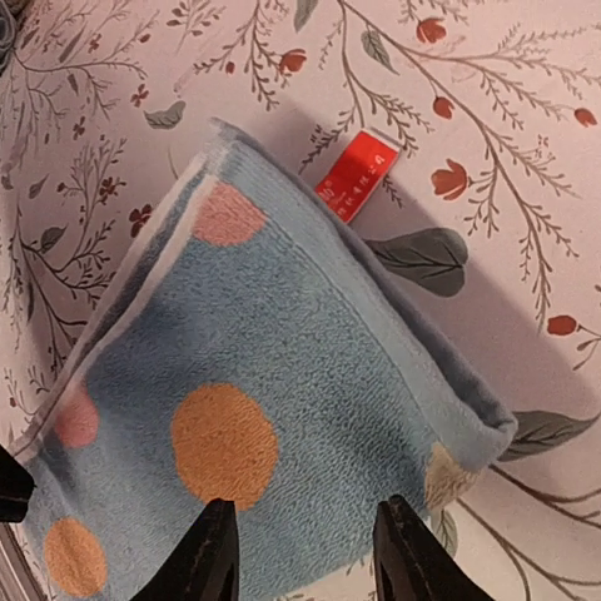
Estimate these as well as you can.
### Horizontal alignment with the blue towel at pixel <252, 366> requires moving which way, left or right?
Left.

### How far should you strafe to line up with the red tag at pixel <368, 157>? Report lengths in cm.
Right 2 cm.

### Along the approach axis only, how far from the fingertips to the red tag at pixel <368, 157>? Report lengths in cm.
7 cm.

### What's the camera depth reading for the blue towel at pixel <252, 366>? Report lengths in cm.
13 cm.

### In the wrist camera's image, what's the vertical gap between the blue towel at pixel <252, 366> and the gripper's pointing direction? Report lengths in cm.
Up 1 cm.

